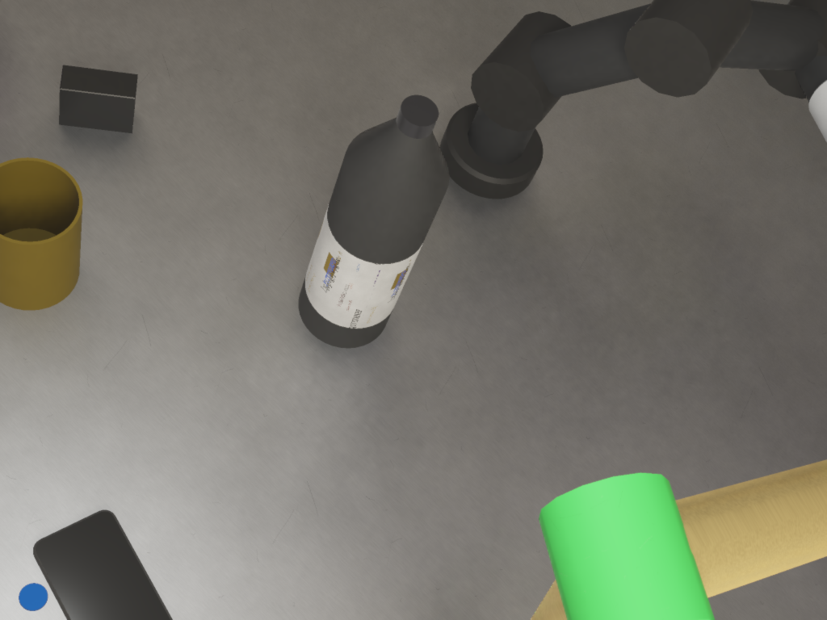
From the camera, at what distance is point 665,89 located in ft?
3.829

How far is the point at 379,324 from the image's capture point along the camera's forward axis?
1.260m

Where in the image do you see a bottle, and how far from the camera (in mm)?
(375, 226), 1102 mm

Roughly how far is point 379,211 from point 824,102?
469 mm

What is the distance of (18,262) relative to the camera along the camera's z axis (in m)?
1.152

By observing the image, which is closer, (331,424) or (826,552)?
(826,552)

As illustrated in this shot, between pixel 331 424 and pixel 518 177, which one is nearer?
pixel 331 424

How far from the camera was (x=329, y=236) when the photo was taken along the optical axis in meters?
1.161

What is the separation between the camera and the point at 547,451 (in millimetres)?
1276

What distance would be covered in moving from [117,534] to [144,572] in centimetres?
4.0

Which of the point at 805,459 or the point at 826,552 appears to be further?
the point at 805,459

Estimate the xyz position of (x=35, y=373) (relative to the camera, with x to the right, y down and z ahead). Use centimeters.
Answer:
(-33.3, 5.6, 119.5)

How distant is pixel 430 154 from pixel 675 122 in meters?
0.540

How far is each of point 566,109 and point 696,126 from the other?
154mm

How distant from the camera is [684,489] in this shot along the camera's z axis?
4.236 feet

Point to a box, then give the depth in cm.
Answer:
[97,98], 129.3 cm

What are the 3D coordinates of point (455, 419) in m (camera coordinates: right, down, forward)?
(0.039, 0.102, 1.270)

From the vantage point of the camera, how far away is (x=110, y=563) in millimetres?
1120

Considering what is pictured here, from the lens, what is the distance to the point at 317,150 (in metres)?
1.385
